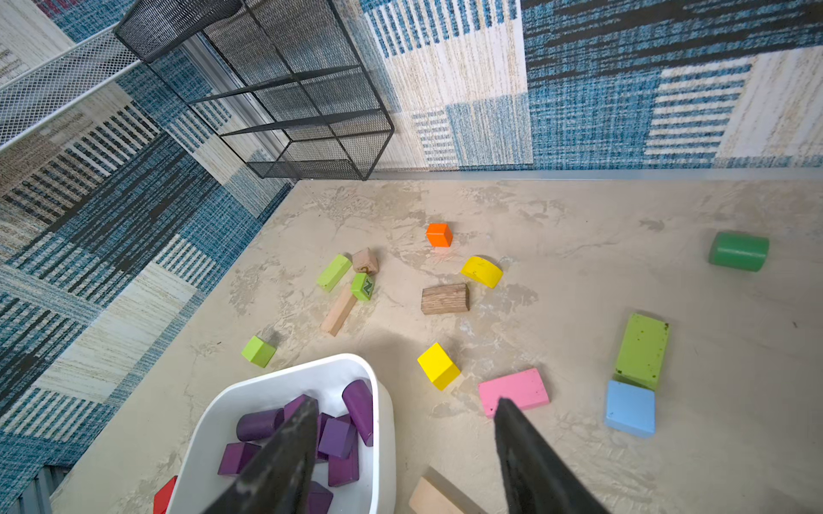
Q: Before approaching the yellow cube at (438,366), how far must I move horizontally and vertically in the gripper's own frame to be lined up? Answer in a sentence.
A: Move 3.2 cm right and 15.1 cm down.
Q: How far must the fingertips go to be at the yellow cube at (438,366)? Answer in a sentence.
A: The yellow cube at (438,366) is 22.6 cm away.
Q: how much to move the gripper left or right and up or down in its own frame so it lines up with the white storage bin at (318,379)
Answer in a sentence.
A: It's 11.1 cm left and 19.9 cm down.
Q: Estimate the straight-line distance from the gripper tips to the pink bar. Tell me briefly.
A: Looks like 22.7 cm.
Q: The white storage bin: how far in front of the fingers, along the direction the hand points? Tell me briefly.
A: 19.2 cm in the pointing direction.
